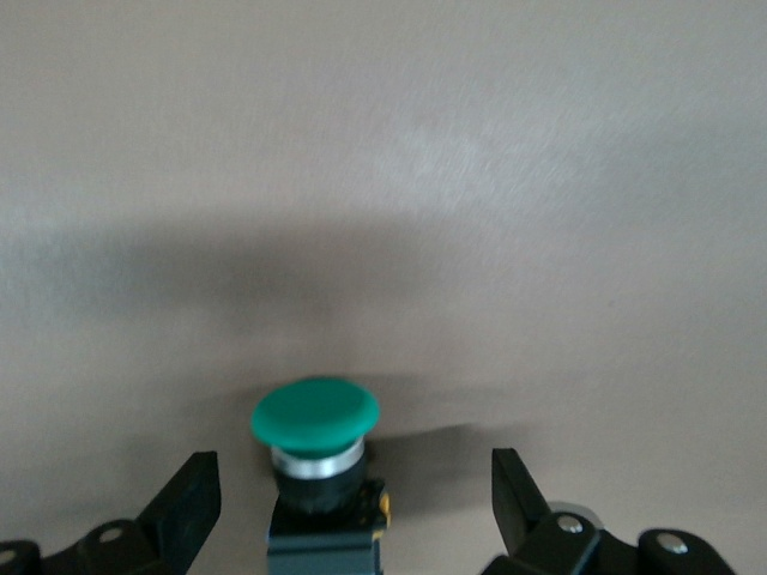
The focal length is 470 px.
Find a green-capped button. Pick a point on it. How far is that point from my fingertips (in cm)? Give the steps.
Where the fingertips would meet: pixel (355, 458), depth: about 16.4 cm
Green-capped button: pixel (313, 418), depth: about 13.7 cm
Forward = object depth - fingertip depth = 13.7 - 16.4 = -2.7 cm
Right of the fingertips: about -1.1 cm
Down from the fingertips: about -2.1 cm
Straight-line distance = sqrt(forward^2 + right^2 + down^2) = sqrt((-2.7)^2 + (-1.1)^2 + (-2.1)^2) = 3.6 cm
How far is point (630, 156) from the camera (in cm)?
15.3
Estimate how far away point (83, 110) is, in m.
0.143
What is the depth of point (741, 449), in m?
0.171
